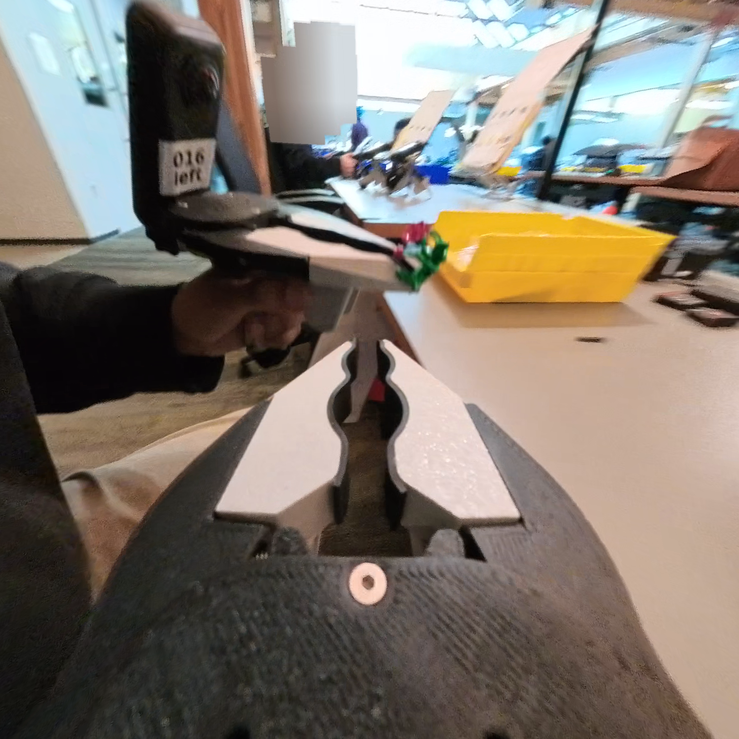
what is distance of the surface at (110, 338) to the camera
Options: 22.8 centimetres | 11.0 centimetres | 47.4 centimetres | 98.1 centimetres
22.8 centimetres
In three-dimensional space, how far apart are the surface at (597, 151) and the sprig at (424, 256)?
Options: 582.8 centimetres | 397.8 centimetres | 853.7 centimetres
397.8 centimetres
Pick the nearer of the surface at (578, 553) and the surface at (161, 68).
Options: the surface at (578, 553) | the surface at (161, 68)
the surface at (578, 553)
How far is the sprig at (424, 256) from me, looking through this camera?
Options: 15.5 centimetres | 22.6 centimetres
15.5 centimetres
